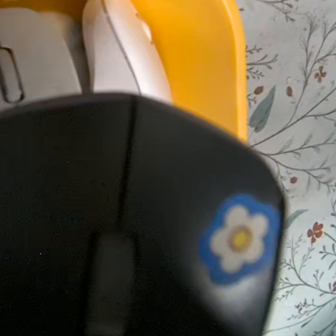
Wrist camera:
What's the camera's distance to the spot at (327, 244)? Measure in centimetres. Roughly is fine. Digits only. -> 40
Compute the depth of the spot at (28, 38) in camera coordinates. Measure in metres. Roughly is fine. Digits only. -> 0.13
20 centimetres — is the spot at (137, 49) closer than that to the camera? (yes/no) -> Yes.
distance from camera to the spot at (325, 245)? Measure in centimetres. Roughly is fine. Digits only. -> 40
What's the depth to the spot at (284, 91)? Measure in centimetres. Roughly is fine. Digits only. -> 31
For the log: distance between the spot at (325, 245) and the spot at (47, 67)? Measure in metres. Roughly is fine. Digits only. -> 0.33
